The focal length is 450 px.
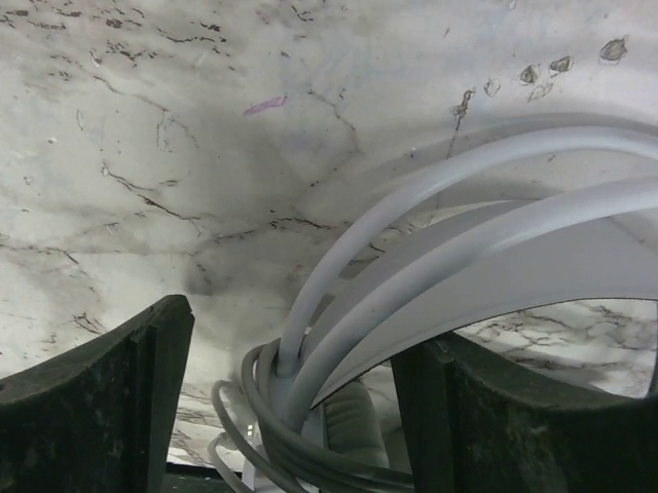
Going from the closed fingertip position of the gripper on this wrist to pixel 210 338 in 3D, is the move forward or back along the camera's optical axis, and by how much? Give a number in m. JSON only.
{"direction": "forward", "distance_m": 0.029}

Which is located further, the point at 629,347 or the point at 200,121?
the point at 629,347

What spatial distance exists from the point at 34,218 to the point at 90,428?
3.27 inches

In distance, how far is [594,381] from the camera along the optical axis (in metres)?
0.22

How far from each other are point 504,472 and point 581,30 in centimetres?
9.9

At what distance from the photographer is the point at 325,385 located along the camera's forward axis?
0.12m

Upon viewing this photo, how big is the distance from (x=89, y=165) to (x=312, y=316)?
3.15 inches

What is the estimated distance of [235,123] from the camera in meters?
0.12

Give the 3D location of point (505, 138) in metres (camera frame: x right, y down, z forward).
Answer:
(0.048, -0.030, 0.125)

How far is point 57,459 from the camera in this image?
6.6cm

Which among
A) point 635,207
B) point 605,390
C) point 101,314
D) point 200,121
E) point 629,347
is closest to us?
point 635,207

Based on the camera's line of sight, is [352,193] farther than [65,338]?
No

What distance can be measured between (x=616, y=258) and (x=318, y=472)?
87 millimetres

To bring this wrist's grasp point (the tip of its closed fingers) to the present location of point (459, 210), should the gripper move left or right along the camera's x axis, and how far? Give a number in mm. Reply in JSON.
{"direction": "right", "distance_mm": 54}

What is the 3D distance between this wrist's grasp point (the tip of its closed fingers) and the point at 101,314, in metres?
0.07

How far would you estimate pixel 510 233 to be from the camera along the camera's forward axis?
94 mm

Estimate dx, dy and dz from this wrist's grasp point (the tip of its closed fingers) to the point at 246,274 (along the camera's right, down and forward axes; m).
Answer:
(-0.015, -0.010, 0.005)

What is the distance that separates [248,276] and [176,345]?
36 mm

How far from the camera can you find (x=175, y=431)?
0.757ft

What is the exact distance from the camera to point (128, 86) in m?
0.11

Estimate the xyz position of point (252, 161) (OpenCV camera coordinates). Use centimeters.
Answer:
(-2.1, -2.4, 12.3)

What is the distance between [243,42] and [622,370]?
220 millimetres

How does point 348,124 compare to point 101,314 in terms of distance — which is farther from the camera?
point 101,314

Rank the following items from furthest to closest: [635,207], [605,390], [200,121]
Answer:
1. [605,390]
2. [200,121]
3. [635,207]

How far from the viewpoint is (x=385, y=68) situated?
0.357 feet

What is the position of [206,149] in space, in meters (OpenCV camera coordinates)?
(-0.033, -0.026, 0.120)

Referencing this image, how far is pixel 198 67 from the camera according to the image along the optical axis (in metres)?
0.10
